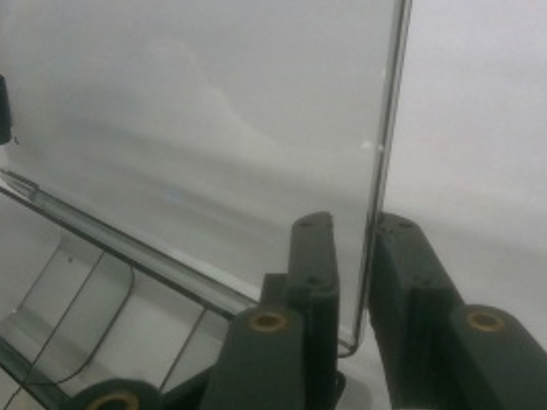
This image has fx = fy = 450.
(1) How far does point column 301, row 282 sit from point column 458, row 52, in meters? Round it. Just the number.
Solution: 0.16
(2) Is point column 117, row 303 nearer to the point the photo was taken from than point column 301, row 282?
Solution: Nope.
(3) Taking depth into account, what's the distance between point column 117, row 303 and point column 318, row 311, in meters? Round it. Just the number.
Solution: 0.16
